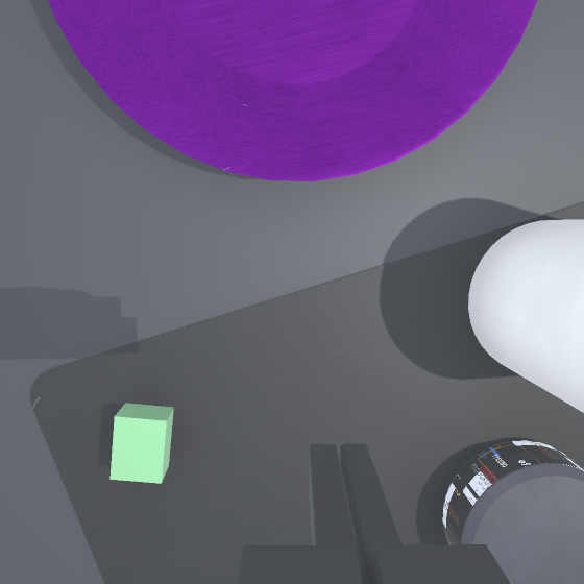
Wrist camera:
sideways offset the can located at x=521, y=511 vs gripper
right: 4.0 in
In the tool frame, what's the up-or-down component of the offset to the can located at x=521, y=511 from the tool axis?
down: 3.1 in
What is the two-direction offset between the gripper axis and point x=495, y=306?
right: 3.3 in and up: 1.0 in
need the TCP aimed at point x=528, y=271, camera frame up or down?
up
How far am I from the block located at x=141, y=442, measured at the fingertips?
6.1 in
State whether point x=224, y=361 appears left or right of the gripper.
left
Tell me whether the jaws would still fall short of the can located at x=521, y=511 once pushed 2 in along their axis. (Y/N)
Y
